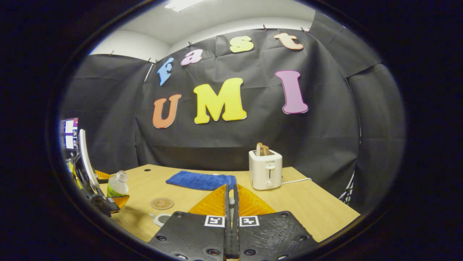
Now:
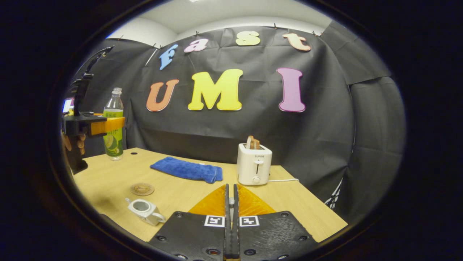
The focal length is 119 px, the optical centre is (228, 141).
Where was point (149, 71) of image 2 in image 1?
[150, 88]
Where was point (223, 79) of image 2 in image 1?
[225, 89]
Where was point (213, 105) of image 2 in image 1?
[219, 117]
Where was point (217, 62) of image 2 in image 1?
[216, 72]
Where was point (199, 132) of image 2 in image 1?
[209, 143]
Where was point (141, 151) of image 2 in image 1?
[154, 167]
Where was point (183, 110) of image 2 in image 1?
[190, 124]
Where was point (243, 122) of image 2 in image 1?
[250, 130]
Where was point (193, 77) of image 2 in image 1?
[195, 90]
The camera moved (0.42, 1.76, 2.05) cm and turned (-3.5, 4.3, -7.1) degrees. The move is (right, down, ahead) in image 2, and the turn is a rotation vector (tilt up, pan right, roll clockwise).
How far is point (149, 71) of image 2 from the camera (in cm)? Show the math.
Match in image 1: (150, 88)
Lens distortion: too large to triangulate
Depth by eye ≈ 78.1 cm
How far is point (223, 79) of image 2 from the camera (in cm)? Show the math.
Match in image 1: (225, 89)
Lens distortion: too large to triangulate
Depth by eye ≈ 64.5 cm
